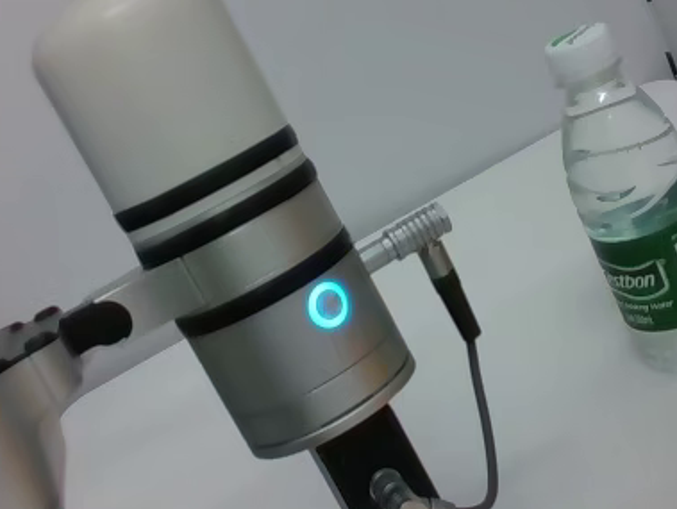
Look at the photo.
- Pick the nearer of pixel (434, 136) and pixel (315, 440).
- pixel (315, 440)
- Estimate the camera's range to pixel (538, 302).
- 26.9 in
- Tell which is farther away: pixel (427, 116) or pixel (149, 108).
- pixel (427, 116)
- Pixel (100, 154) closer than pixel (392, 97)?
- yes
